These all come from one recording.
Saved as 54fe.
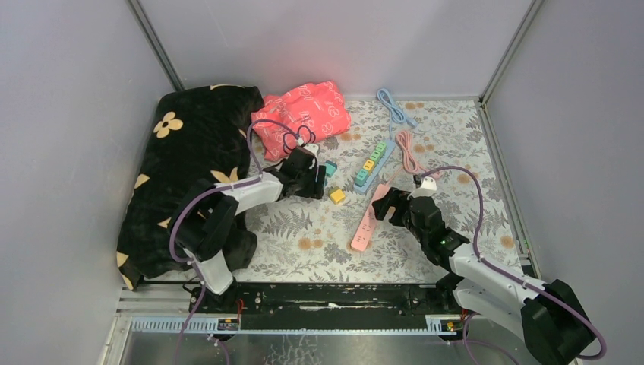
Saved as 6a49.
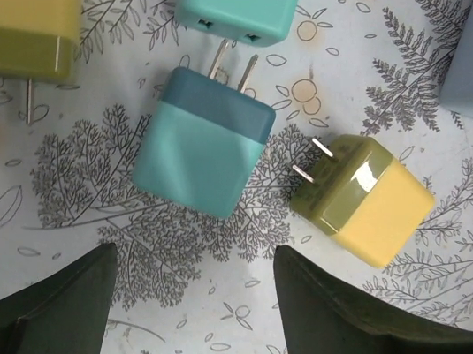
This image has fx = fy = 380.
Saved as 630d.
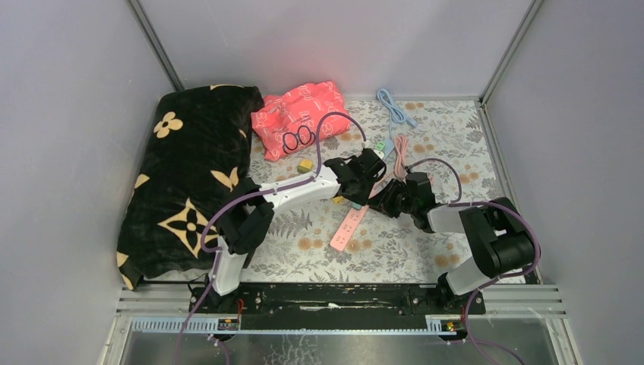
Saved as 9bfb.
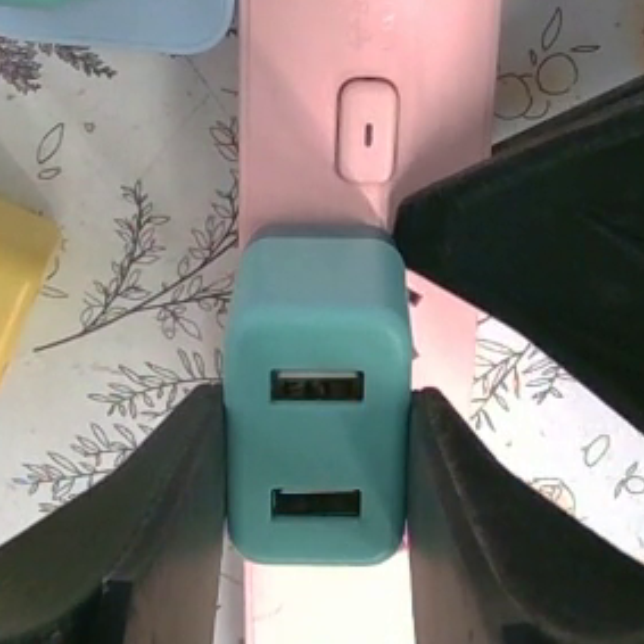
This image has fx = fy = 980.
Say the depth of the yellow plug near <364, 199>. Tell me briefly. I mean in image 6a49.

Estimated at 14.9 cm.

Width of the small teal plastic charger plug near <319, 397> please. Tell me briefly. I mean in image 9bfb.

Around 2.5 cm across.

